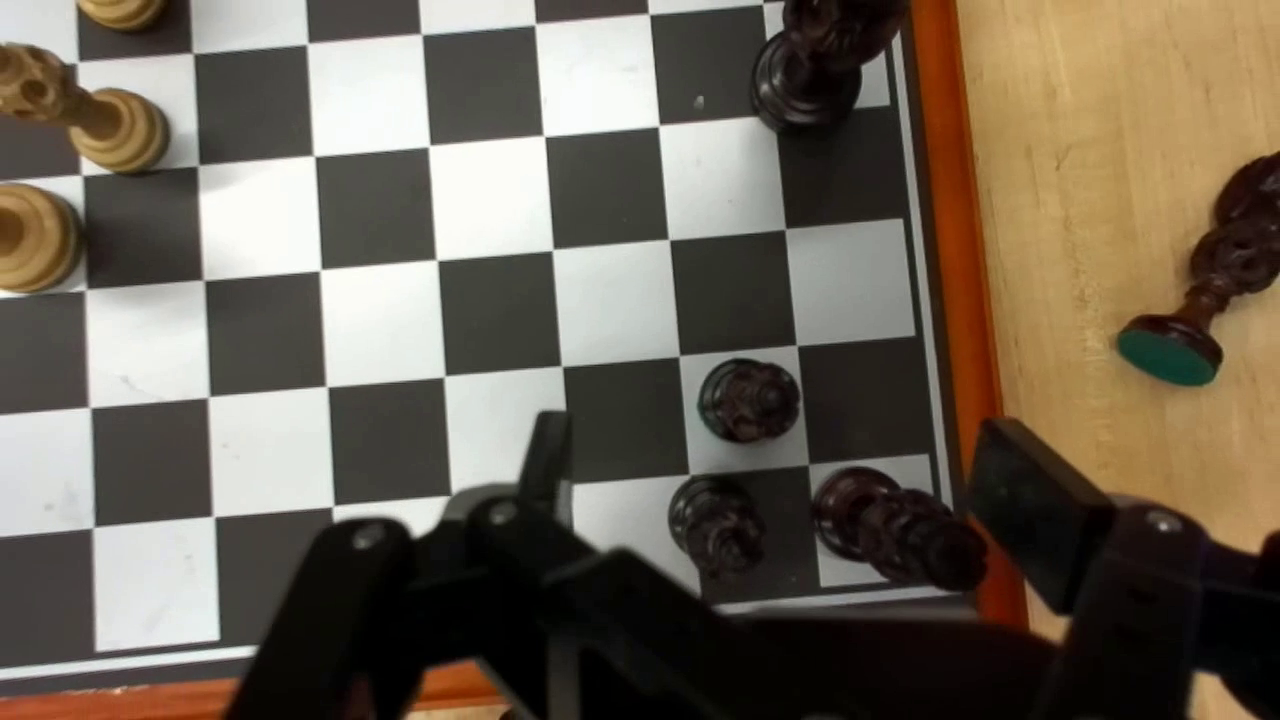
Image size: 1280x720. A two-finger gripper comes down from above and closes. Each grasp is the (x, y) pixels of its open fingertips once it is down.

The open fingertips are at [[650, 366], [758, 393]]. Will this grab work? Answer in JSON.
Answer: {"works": false, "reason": "finger_hits_object"}

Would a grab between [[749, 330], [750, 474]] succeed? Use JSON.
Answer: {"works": true}

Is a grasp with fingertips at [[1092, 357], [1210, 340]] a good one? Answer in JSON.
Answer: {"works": false, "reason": "blocked"}

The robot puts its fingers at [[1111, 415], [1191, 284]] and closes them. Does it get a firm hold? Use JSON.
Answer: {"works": true}

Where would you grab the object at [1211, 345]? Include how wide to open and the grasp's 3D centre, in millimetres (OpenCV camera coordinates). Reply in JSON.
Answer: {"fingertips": [[1115, 395], [1187, 303]], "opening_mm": 42, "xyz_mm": [181, -4, 260]}

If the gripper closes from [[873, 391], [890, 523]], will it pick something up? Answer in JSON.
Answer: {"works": false, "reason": "finger_hits_object"}

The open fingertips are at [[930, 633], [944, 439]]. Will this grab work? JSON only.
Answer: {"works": true}

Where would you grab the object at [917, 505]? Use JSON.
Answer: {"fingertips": [[797, 555], [1011, 519]]}

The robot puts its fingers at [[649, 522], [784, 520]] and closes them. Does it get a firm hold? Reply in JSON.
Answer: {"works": true}

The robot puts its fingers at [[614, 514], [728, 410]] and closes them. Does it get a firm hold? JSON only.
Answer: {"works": false, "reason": "misses"}

